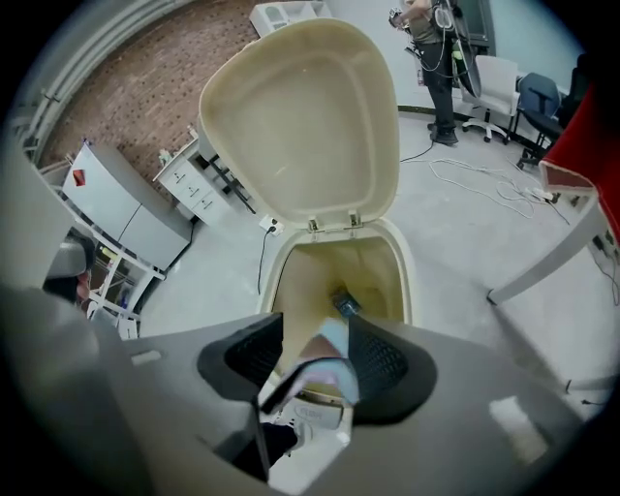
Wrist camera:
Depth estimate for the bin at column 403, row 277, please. 163 mm.
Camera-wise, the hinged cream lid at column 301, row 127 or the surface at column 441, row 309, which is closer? The hinged cream lid at column 301, row 127.
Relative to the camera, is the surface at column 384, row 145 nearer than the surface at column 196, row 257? Yes.
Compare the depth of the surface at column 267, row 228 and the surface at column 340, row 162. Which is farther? The surface at column 267, row 228.
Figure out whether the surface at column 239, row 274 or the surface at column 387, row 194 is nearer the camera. The surface at column 387, row 194.
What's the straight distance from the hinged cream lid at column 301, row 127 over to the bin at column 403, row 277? 202 mm.
